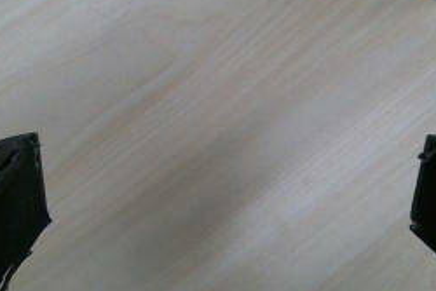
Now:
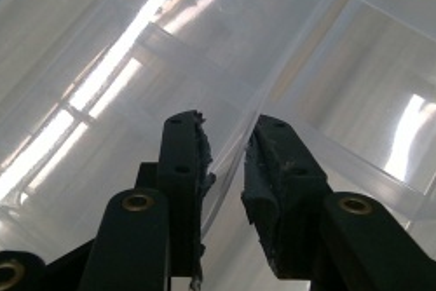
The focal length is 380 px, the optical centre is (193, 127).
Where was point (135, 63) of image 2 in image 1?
out of view
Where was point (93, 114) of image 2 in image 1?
out of view
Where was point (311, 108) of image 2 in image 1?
out of view
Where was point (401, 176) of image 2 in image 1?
out of view
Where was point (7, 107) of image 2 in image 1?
out of view
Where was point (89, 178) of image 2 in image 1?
out of view
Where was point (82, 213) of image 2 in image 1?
out of view
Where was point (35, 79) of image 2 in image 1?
out of view
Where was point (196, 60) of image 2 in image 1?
out of view
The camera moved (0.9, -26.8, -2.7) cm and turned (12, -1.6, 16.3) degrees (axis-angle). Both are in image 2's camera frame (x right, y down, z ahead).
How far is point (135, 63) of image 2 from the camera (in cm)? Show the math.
Same point in image 1: out of view, so can't triangulate
Estimated depth: about 30.1 cm
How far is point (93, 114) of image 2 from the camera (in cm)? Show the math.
Same point in image 1: out of view, so can't triangulate
Estimated depth: about 28.8 cm
